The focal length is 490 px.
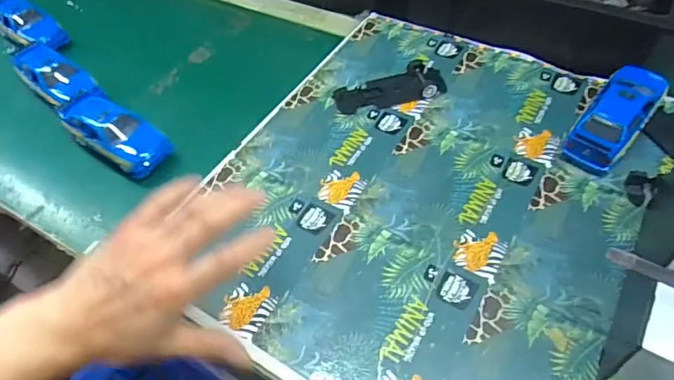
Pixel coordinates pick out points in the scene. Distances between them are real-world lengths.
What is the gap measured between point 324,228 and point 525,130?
237mm

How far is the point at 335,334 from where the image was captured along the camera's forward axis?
38.5cm

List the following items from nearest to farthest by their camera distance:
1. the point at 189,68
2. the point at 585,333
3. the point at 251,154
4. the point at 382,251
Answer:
the point at 585,333
the point at 382,251
the point at 251,154
the point at 189,68

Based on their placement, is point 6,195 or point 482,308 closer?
point 482,308

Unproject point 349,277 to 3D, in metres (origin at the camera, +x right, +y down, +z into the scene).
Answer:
(0.010, 0.075, 0.416)

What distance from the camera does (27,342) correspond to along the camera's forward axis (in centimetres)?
32.1

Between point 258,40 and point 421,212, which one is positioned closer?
point 421,212

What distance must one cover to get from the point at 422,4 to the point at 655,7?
0.857 ft

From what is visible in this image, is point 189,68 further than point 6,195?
Yes

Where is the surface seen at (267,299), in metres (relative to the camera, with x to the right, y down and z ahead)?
(-0.058, 0.091, 0.408)

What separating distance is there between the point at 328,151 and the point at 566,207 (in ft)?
0.769

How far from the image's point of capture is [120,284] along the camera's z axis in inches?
13.23

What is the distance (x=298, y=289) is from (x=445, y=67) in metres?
0.328

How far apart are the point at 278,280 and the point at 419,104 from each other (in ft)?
0.844

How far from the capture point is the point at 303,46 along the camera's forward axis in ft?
2.090

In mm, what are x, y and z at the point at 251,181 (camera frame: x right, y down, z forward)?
(-84, -8, 486)

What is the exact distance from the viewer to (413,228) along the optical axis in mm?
442

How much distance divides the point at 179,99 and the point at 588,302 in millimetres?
480

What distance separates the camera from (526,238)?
1.407ft

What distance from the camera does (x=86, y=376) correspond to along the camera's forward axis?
840mm

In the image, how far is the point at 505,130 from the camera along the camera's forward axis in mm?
513

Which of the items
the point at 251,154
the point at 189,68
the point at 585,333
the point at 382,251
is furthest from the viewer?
the point at 189,68

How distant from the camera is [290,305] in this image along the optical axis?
40.3 centimetres
